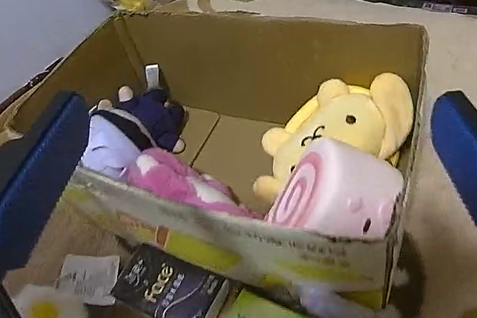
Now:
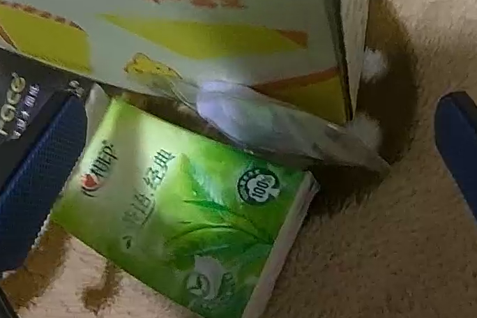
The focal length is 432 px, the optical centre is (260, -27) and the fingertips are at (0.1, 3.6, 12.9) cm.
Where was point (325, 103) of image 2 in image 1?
[372, 300]
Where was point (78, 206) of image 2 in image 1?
out of view
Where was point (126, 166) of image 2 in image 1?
out of view
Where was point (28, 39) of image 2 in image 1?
[185, 250]
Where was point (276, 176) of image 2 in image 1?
out of view
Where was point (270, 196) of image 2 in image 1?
out of view
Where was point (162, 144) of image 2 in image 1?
[277, 317]
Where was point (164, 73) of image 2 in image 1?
[284, 282]
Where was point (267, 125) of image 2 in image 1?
[340, 311]
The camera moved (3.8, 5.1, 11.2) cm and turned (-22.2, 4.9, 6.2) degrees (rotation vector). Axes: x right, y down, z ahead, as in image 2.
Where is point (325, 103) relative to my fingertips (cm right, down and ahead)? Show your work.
In image 1: (372, 300)
Lens distortion: too large to triangulate
Depth by eye ≈ 12.3 cm
Right of the camera = (x − centre x) × depth / focal length = (325 − 260) × 12.3 / 432 = 1.9 cm
Down from the camera = (y − centre y) × depth / focal length = (103 − (-27)) × 12.3 / 432 = 3.7 cm
Offset = (right, down, depth) − fingertips = (1.9, 3.7, 12.3) − (0.1, 3.6, 12.9) = (1.8, 0.1, -0.6) cm
Would the fingertips close on that exact spot? yes
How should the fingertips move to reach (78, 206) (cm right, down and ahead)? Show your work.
In image 1: out of view, so can't triangulate
Depth by eye ≈ 11.8 cm
Right of the camera ≈ -6.0 cm
Down from the camera ≈ 7.7 cm
Offset = (right, down, depth) − fingertips = (-6.0, 7.7, 11.8) − (0.1, 3.6, 12.9) = (-6.1, 4.1, -1.1) cm
Would the fingertips close on that exact spot? no
